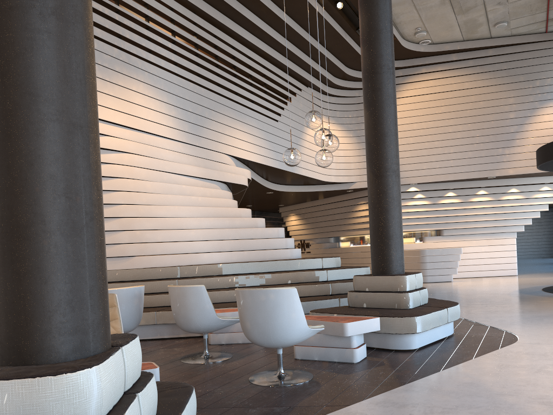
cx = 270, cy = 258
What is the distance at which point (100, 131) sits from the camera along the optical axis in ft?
20.4

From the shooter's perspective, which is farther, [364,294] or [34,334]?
[364,294]

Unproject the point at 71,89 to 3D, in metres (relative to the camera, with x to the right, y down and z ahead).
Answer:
(-0.65, -0.55, 1.56)

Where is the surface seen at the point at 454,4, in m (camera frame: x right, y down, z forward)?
(3.95, -5.46, 10.22)

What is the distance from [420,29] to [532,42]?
303 cm

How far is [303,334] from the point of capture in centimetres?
369

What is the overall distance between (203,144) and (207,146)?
0.36 feet

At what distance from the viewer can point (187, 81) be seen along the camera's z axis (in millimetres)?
7823

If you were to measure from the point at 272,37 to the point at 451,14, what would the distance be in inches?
167

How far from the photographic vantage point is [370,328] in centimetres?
440

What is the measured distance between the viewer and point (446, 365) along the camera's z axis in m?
4.05

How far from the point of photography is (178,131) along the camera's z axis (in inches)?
298

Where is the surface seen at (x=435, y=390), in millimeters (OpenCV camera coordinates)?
(1152, 919, 3334)

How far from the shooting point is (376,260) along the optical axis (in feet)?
17.8

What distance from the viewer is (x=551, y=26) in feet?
37.8

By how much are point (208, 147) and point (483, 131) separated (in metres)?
7.90

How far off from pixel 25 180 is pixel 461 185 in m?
13.1

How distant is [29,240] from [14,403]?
0.49 m

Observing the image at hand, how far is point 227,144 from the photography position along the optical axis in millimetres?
8785

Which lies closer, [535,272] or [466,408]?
[466,408]

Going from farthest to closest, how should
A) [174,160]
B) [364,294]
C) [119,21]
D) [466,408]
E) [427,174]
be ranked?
[427,174] → [174,160] → [119,21] → [364,294] → [466,408]

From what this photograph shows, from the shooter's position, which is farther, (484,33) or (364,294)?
(484,33)

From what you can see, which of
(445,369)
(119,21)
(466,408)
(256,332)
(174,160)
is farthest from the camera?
(174,160)
